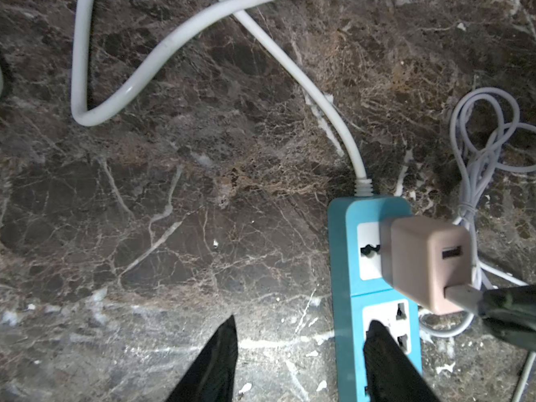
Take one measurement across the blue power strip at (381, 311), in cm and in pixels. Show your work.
Physical size ≈ 5.6 cm
Edge pixels: (333, 314), (417, 309)
Apparent size = √((417 - 333)² + (314 - 309)²) = 84 px
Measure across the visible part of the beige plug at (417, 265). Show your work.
Physical size ≈ 4.8 cm
Edge pixels: (381, 266), (471, 264)
Apparent size = √((471 - 381)² + (266 - 264)²) = 90 px
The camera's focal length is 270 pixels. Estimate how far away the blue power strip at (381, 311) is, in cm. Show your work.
Depth = focal length × physical size / apparent size = 270 × 5.6 / 84 = 18.0 cm
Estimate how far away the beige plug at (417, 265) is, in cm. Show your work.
Depth = focal length × physical size / apparent size = 270 × 4.8 / 90 = 14.4 cm
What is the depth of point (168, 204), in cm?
17.4
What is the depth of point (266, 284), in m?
0.19
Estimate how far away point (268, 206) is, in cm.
19.0
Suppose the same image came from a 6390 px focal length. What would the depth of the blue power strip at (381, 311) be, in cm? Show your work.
Depth = focal length × physical size / apparent size = 6390 × 5.6 / 84 = 426.0 cm
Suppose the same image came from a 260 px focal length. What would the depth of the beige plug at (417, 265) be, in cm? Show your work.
Depth = focal length × physical size / apparent size = 260 × 4.8 / 90 = 13.9 cm
